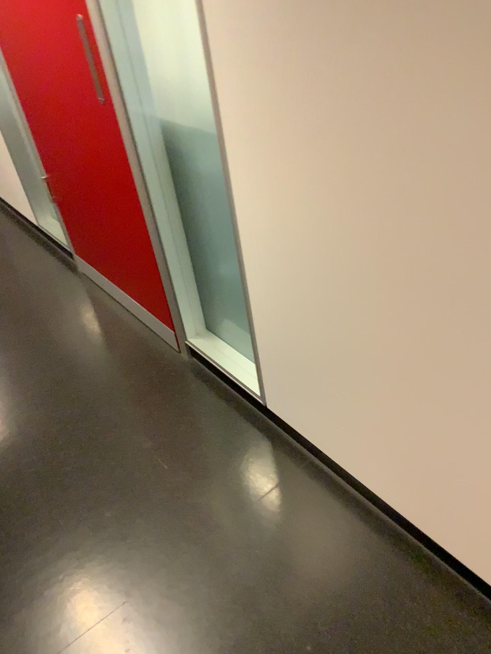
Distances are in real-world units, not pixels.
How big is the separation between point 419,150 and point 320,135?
0.69ft

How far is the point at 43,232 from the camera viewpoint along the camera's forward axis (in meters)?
3.16

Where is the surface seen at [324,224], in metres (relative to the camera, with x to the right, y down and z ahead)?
(0.15, -0.18, 1.03)

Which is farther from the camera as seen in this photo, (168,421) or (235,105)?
(168,421)

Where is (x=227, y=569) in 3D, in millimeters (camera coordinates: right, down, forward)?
(-41, 618, 1341)

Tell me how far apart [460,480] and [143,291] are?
1.44 metres

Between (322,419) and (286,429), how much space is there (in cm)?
25

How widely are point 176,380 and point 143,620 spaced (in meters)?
0.84

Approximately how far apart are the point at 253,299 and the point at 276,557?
0.65m

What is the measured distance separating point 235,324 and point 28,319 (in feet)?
3.70

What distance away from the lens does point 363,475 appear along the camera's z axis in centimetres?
138

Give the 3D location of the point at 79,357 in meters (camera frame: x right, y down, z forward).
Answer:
(-0.65, 0.15, 2.14)

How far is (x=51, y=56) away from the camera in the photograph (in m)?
1.81

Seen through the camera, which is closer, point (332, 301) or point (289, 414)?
point (332, 301)

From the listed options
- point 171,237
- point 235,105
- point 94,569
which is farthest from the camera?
point 171,237

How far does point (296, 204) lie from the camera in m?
1.08

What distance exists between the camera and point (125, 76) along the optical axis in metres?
1.47

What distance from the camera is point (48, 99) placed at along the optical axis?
2.03 metres

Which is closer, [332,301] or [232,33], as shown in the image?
[232,33]

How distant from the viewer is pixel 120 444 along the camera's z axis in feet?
5.69

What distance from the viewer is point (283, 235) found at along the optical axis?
3.77 feet

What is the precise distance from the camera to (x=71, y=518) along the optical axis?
152 centimetres

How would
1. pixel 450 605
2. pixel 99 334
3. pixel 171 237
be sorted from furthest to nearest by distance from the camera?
pixel 99 334
pixel 171 237
pixel 450 605
